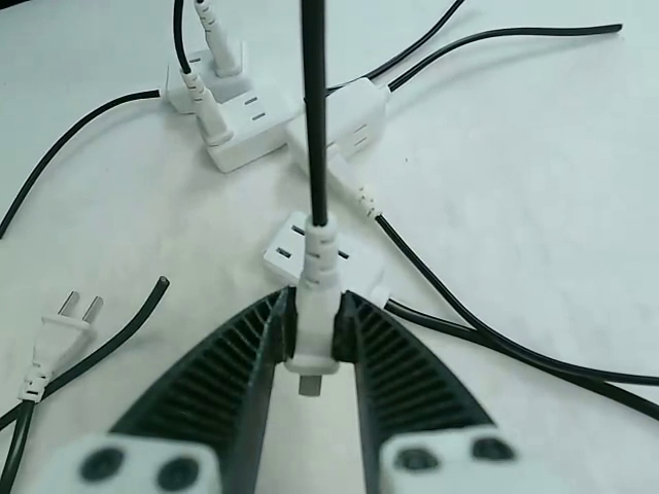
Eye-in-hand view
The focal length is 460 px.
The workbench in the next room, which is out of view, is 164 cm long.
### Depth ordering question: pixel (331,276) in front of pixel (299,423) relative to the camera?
Yes.

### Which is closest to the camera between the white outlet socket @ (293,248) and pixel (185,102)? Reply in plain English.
Looking at the white outlet socket @ (293,248) and pixel (185,102), what sits nearer the lens is the white outlet socket @ (293,248).

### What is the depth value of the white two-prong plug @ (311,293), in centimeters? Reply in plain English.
Relative to the camera, the white two-prong plug @ (311,293) sits at a depth of 12.8 cm.

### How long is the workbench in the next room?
164 cm

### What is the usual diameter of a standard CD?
A standard CD is 12 centimetres across.

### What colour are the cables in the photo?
The cables are mostly black.

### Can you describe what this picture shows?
A black gripper holds a white plug on a cable above a pale surface with several white plugs, outlet blocks and black cables.

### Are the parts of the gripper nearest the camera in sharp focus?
No, they look blurry.

